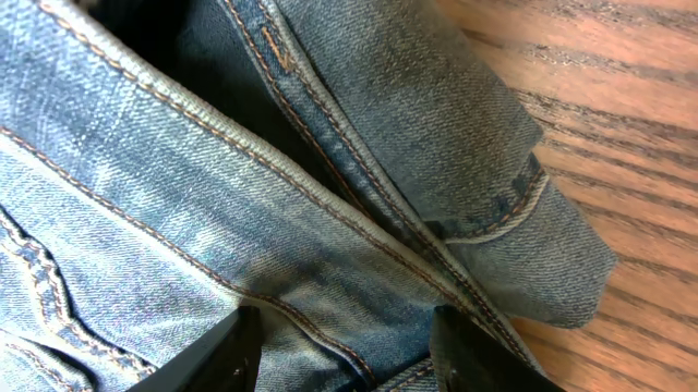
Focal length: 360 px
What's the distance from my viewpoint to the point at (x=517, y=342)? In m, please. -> 0.092m.
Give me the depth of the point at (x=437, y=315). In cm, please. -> 9.0cm.
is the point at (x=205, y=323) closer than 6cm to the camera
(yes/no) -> No.
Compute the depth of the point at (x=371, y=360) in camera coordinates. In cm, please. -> 10.4cm.
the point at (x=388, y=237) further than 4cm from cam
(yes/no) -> Yes.
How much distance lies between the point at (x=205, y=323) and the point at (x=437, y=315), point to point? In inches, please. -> 2.7in.
